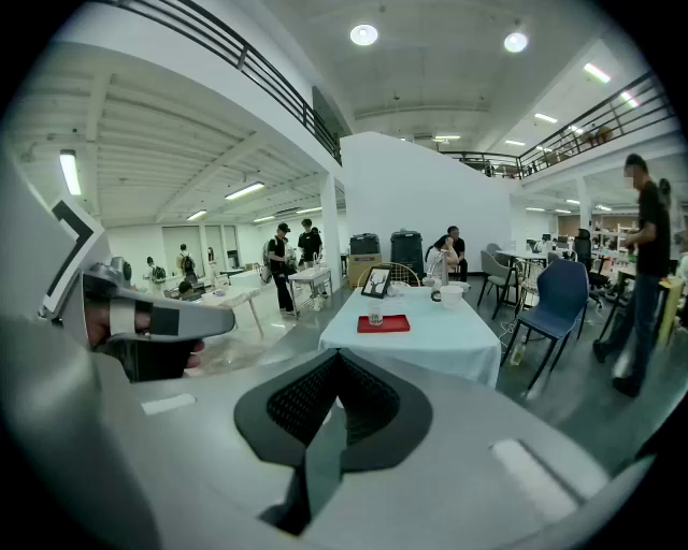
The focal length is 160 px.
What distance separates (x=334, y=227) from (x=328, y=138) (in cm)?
222.7

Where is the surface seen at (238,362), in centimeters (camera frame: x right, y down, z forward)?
(-121.5, 106.0, 157.5)

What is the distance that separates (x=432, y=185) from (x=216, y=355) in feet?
15.494

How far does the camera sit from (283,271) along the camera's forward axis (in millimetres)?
2924

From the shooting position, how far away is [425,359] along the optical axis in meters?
0.437

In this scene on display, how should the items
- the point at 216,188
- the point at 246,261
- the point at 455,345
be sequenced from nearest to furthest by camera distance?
the point at 455,345 → the point at 216,188 → the point at 246,261

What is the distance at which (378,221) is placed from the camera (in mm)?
3406

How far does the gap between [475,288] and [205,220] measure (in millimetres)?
7293

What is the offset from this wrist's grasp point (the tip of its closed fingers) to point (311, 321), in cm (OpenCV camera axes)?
(-39.8, 60.0, 196.6)

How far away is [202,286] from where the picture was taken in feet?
8.791

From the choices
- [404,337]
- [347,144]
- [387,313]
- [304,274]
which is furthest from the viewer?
[347,144]

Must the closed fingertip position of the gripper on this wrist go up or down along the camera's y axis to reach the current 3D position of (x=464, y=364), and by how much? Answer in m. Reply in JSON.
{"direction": "down", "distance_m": 0.238}

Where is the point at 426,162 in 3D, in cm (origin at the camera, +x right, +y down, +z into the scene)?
(179.0, -233.2, 285.7)

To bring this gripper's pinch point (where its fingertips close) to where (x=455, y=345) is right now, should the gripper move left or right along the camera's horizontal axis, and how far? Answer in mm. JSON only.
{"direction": "right", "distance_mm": 359}

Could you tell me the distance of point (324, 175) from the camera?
295.2cm

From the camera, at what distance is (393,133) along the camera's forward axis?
4061 millimetres

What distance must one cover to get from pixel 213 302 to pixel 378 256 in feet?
8.466

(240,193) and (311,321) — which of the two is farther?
(240,193)

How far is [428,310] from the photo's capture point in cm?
66.9

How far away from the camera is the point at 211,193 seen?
308.8cm

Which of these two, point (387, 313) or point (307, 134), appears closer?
point (387, 313)

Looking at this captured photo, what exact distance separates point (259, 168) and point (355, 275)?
2.803 meters

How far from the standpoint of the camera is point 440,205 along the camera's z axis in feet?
9.601

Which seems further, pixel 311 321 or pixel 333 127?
pixel 333 127

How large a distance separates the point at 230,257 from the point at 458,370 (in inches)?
234.31

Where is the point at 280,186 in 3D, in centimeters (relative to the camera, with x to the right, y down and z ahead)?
(-155.8, -216.2, 368.1)

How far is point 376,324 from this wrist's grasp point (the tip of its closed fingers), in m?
0.543
